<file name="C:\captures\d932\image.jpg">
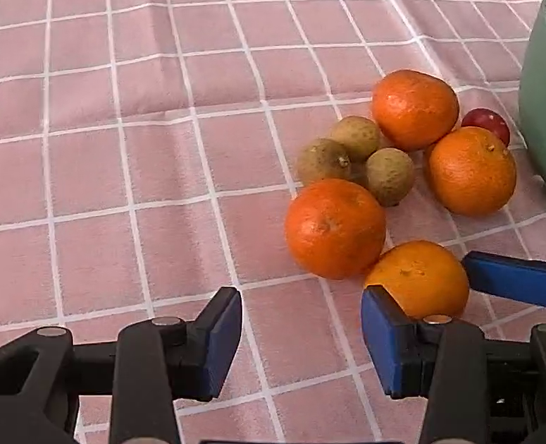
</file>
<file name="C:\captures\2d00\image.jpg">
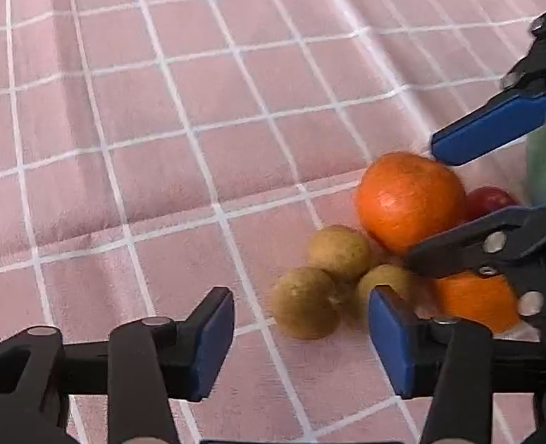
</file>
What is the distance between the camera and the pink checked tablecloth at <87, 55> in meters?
0.243

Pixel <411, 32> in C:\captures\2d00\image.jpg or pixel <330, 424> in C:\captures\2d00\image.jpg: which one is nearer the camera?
pixel <330, 424> in C:\captures\2d00\image.jpg

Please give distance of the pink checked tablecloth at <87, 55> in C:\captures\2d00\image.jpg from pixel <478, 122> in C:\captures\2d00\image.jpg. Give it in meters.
0.188

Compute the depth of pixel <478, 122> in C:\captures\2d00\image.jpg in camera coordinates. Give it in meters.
0.191

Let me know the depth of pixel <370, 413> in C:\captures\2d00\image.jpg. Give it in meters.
0.192

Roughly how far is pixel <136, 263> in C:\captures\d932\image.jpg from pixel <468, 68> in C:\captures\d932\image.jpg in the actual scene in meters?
0.239

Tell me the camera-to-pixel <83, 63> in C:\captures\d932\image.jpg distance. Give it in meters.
0.267

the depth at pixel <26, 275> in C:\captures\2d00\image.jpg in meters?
0.188

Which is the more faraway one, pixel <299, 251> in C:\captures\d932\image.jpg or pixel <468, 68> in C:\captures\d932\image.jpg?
pixel <468, 68> in C:\captures\d932\image.jpg

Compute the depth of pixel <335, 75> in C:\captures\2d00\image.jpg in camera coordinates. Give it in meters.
0.270

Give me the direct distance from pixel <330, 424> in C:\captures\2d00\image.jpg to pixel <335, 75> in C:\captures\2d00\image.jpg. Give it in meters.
0.175

